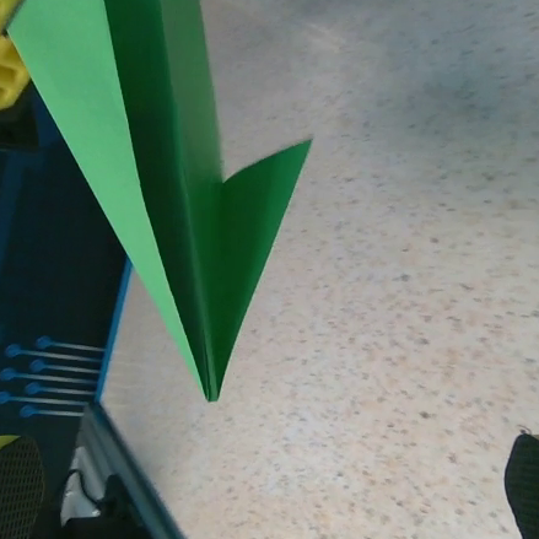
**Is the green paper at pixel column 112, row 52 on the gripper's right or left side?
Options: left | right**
left

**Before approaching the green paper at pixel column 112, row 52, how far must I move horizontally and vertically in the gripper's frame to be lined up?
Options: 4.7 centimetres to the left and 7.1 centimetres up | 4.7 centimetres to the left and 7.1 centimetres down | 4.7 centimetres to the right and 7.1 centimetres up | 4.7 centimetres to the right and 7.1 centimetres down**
4.7 centimetres to the left and 7.1 centimetres up

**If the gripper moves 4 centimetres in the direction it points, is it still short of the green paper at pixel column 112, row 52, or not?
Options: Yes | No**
Yes

